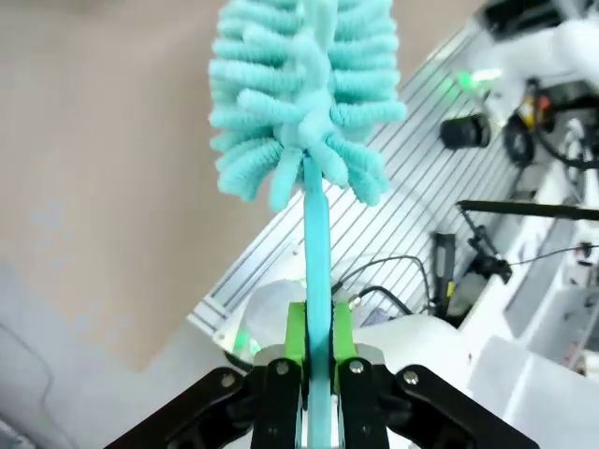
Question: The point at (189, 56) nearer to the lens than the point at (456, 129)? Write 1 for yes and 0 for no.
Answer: 1

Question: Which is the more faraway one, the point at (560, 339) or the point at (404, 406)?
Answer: The more distant is the point at (560, 339).

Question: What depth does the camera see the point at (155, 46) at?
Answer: About 0.392 m from the camera.

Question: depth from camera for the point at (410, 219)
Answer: The camera is 0.739 m from the point at (410, 219).

